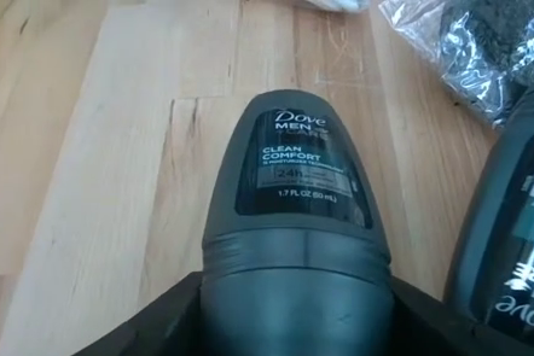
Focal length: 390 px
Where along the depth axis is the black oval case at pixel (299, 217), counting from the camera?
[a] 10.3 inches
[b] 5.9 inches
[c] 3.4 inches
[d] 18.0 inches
c
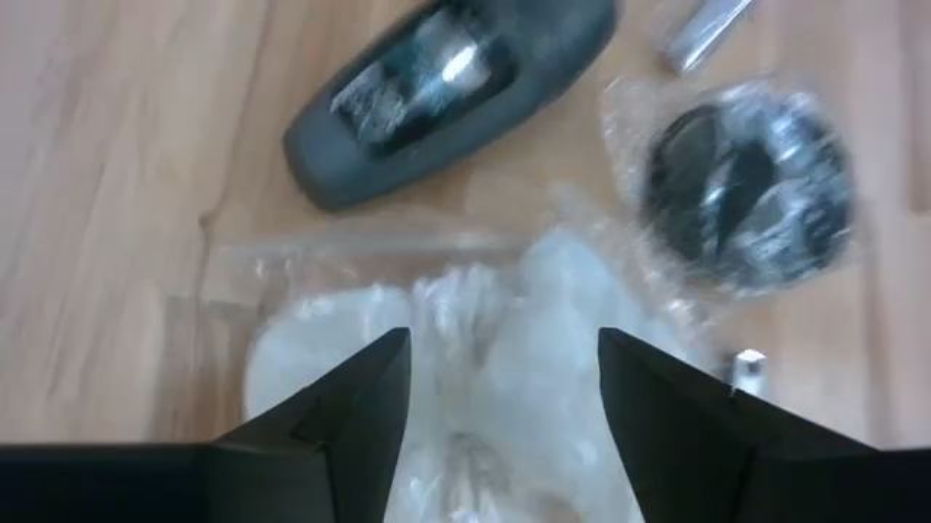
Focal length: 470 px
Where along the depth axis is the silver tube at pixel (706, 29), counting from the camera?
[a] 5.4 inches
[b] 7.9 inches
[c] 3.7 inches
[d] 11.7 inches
b
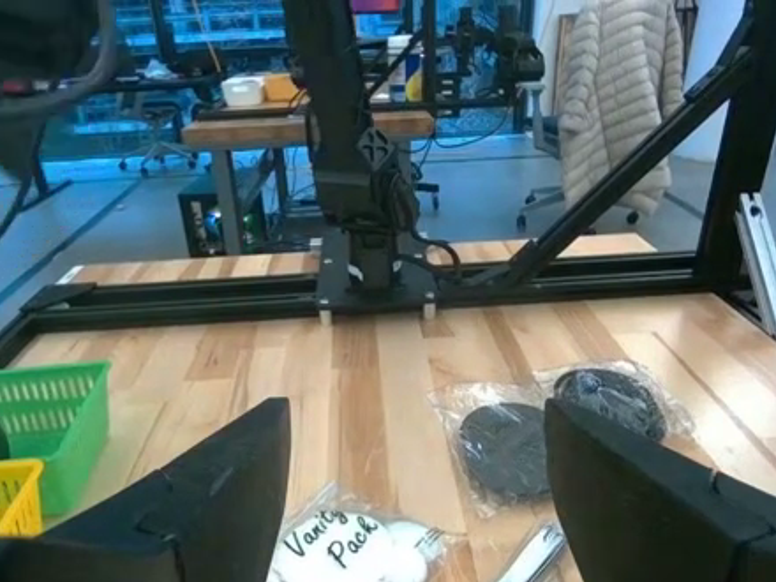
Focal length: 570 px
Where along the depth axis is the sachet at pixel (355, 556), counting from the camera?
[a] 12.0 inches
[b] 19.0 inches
a
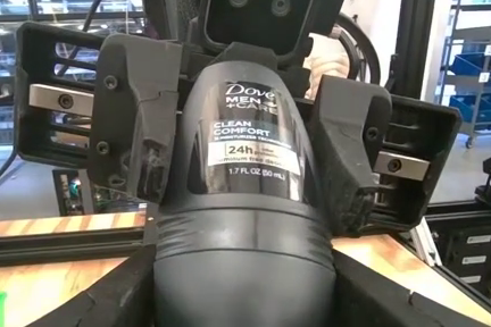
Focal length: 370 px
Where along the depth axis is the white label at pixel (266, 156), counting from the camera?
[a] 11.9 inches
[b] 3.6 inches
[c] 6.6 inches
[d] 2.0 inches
b
